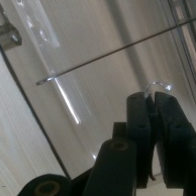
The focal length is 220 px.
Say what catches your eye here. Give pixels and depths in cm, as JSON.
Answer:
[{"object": "lid", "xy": [67, 50], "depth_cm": 17.9}]

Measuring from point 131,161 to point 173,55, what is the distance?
130mm

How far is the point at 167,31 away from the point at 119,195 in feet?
0.477

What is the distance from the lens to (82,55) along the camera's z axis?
17.9 centimetres

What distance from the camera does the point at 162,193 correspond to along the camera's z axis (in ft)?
0.678

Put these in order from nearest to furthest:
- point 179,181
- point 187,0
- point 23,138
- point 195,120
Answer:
point 179,181 < point 187,0 < point 195,120 < point 23,138

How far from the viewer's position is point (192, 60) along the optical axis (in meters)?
0.169

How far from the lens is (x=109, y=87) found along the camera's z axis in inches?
7.23

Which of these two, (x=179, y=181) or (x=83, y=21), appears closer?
(x=179, y=181)

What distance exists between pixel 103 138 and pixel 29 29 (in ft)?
0.355

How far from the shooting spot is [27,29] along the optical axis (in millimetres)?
179

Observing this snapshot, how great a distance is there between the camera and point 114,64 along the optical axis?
0.178 meters

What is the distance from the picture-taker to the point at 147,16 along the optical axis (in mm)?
165

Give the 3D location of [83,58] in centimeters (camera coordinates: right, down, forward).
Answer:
(-1.1, -3.2, 18.0)

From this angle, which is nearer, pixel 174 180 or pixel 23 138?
pixel 174 180

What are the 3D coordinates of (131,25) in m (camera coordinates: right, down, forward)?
(0.027, -0.056, 0.168)

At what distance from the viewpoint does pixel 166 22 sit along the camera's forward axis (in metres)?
0.164

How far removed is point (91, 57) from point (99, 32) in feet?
0.066
